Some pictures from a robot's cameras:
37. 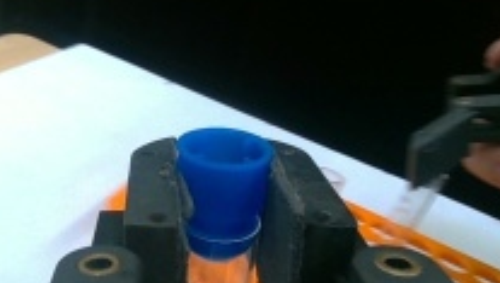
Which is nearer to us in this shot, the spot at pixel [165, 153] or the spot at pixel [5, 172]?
the spot at pixel [165, 153]

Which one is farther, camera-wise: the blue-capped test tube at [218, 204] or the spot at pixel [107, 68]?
the spot at pixel [107, 68]

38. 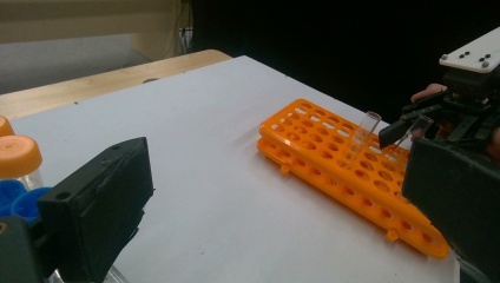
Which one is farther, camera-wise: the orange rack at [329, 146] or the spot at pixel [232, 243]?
the orange rack at [329, 146]

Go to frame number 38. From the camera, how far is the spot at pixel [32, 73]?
156.6 centimeters

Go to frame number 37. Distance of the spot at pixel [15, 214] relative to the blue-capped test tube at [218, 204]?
29.1 centimeters

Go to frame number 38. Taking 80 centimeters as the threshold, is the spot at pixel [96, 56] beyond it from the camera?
yes

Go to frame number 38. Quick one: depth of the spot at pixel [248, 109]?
44.0 centimeters

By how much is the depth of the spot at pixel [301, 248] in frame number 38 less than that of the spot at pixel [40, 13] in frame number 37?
115.2 centimeters

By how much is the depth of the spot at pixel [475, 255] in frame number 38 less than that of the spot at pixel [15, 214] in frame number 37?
27.2 centimeters

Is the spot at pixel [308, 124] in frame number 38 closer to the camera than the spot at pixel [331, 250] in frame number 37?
no

